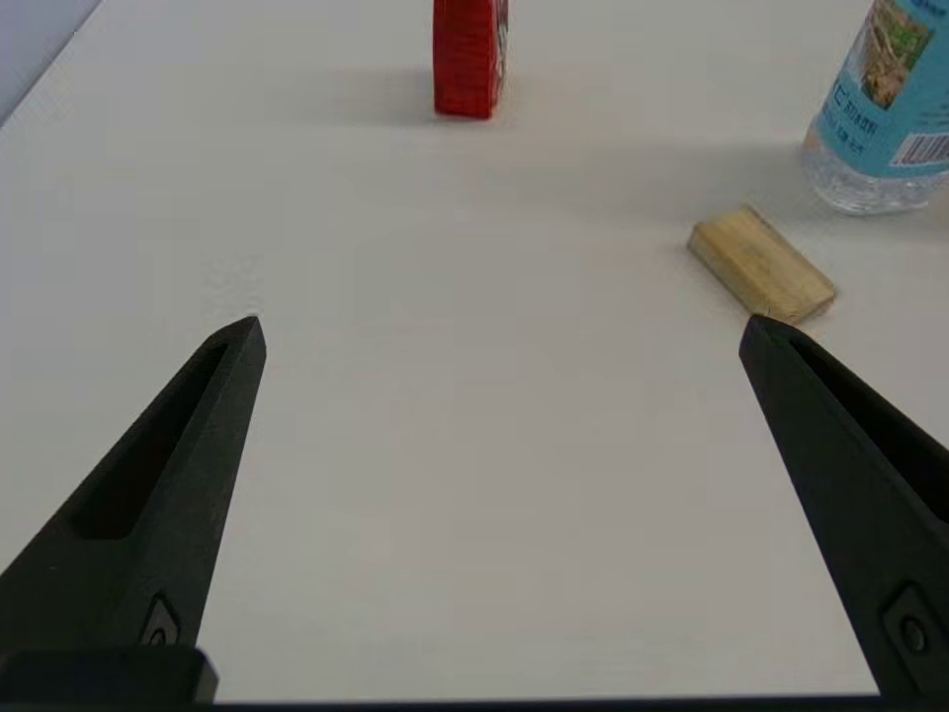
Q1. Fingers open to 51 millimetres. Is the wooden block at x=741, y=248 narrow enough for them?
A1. Yes.

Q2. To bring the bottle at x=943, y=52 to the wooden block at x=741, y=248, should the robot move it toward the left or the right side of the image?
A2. Left.

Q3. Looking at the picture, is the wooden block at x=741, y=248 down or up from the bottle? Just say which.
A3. Down.

